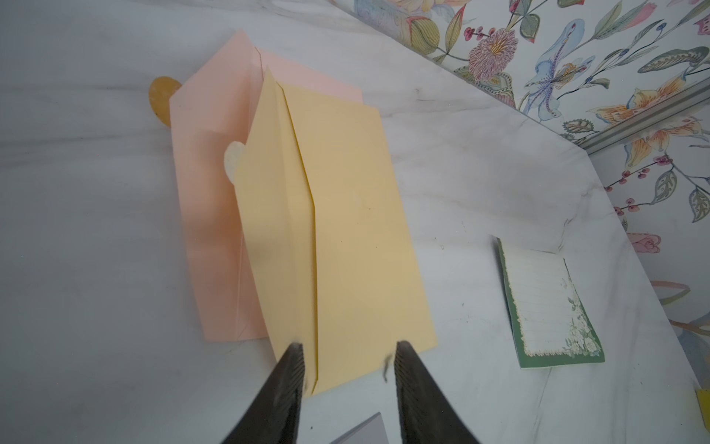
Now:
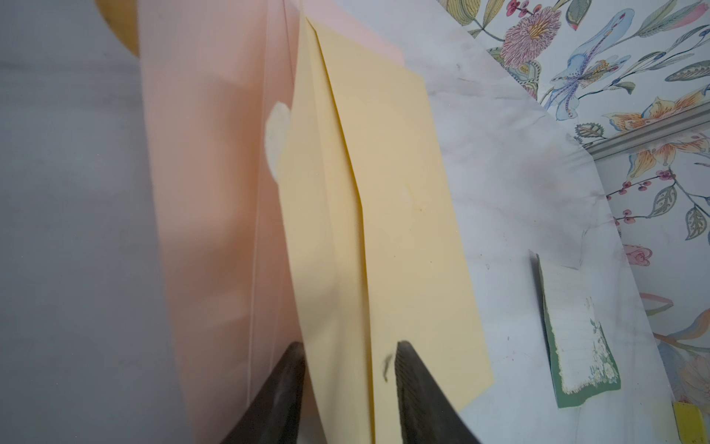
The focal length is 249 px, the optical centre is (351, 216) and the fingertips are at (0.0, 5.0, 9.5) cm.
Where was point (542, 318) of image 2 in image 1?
[503, 291]
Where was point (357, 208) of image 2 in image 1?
[312, 211]
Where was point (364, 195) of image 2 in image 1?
[317, 201]
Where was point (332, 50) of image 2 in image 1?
[295, 102]
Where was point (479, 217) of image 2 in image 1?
[435, 209]
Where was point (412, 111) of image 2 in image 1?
[366, 132]
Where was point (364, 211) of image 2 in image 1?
[316, 212]
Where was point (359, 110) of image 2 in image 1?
[319, 137]
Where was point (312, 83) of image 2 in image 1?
[279, 126]
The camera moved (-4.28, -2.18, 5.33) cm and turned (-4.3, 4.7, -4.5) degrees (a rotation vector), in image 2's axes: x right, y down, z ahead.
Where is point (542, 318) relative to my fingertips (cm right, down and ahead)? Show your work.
Match in image 1: (503, 291)
Lens distortion: small
With the camera's turn undone = (503, 291) rotated by (4.3, -4.7, 4.5) degrees = (468, 278)
Shift in x = 468 - 542 = -74 px
Pixels from centre = 468 - 351 = 117 px
Depth = (focal length * move right - pixels from centre * move ahead) / shift = (249 * (-4.28) - 117 * 5.33) / (-74) = (-1065.72 - 623.61) / (-74) = -1689.33 / (-74) = 22.8 cm
Right of the camera ~ 17.5 cm
Down from the camera ~ 8.8 cm
Offset = (right, down, depth) - fingertips = (17.5, 8.8, 22.8) - (0.0, 5.0, 9.5) = (17.5, 3.8, 13.3) cm
Is that point where the fingertips would close? no
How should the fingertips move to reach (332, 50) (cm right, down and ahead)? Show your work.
Match in image 1: (295, 102)
Lens distortion: small
With the camera's turn undone = (295, 102) rotated by (4.3, -4.7, 4.5) degrees = (281, 71)
Shift in x = 281 - 332 = -51 px
Pixels from centre = 281 - 351 = -70 px
Depth = (focal length * move right - pixels from centre * move ahead) / shift = (249 * (-4.28) - (-70) * 5.33) / (-51) = (-1065.72 - (-373.1)) / (-51) = -692.62 / (-51) = 13.6 cm
Right of the camera ~ -1.1 cm
Down from the camera ~ -8.4 cm
Offset = (right, down, depth) - fingertips = (-1.1, -8.4, 13.6) - (0.0, 5.0, 9.5) = (-1.1, -13.4, 4.1) cm
Is that point where the fingertips would close? no
